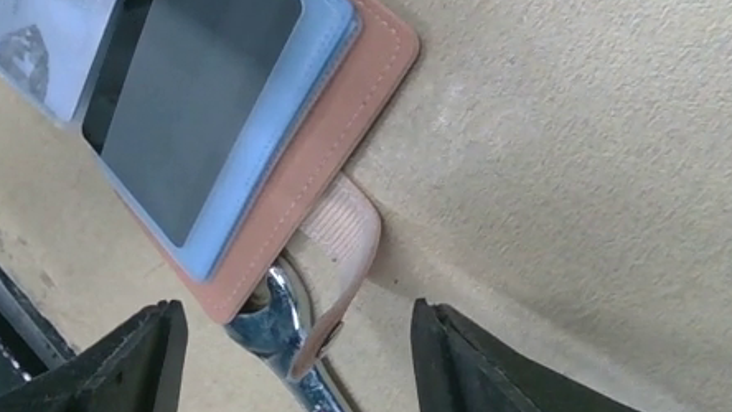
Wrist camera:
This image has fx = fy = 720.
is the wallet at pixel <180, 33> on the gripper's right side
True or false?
false
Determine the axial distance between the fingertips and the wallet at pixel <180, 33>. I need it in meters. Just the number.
0.079
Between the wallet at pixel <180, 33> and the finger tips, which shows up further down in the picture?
the finger tips
